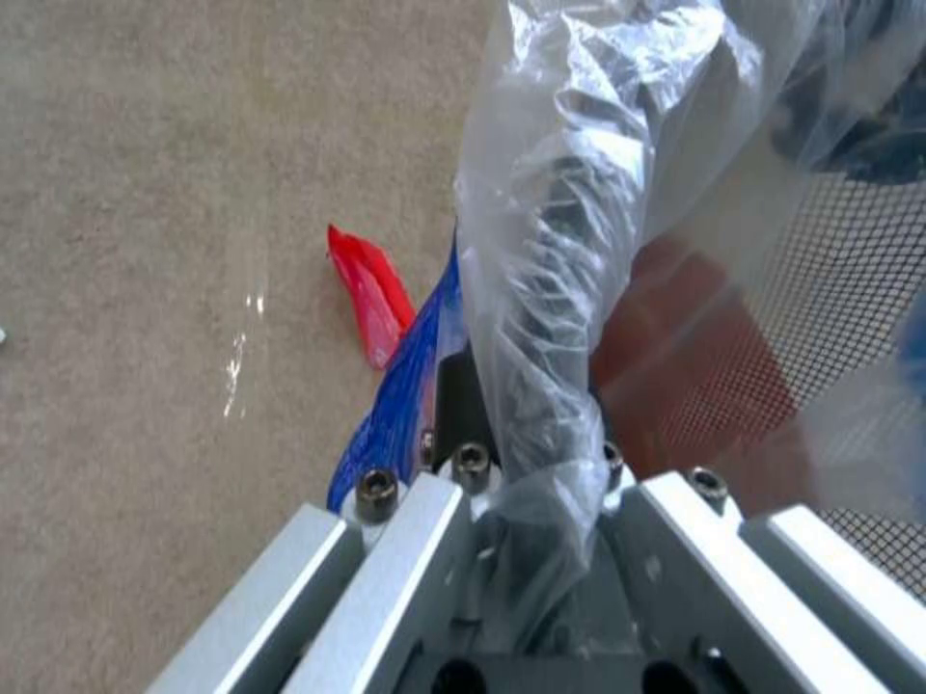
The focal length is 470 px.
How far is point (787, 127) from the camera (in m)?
0.149
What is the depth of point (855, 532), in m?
0.185
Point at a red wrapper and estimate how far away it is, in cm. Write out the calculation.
Pixel: (370, 294)
Endpoints: (350, 299), (400, 281)
Apparent size = sqrt((400 - 350)**2 + (299 - 281)**2) = 53 px
Actual size ~ 5.4 cm
Distance from the camera = focal length * actual size / apparent size = 470 * 5.4 / 53 = 47.9 cm
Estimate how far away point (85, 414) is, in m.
0.385
